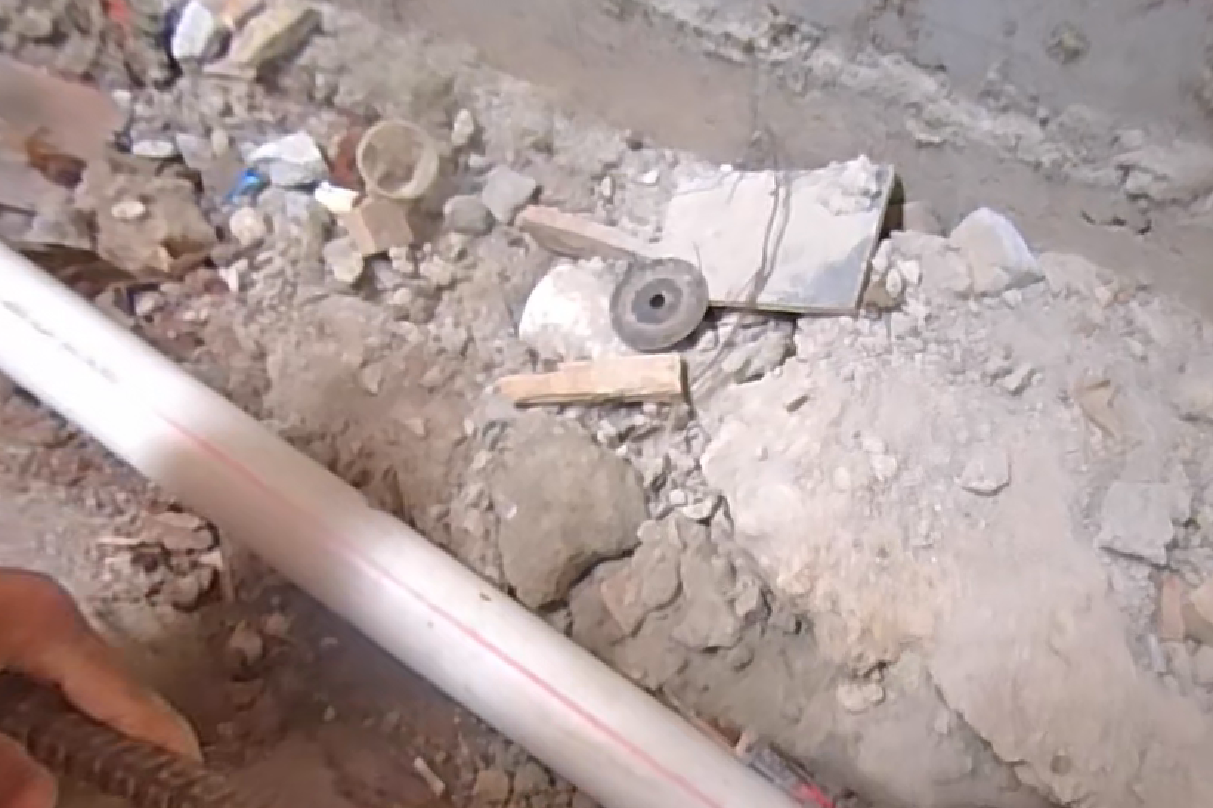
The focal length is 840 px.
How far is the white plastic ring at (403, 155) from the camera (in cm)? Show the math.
Edge pixels: (354, 161), (441, 161)
True size ≈ 8.4 cm
Size in the image = 441 - 354 = 87 px
Distance = focal length * true size / size in the image = 840 * 8.4 / 87 = 81.1 cm
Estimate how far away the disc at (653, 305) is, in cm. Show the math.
Edge pixels: (609, 306), (709, 306)
True size ≈ 8.8 cm
Size in the image = 709 - 609 = 100 px
Distance = focal length * true size / size in the image = 840 * 8.8 / 100 = 73.9 cm
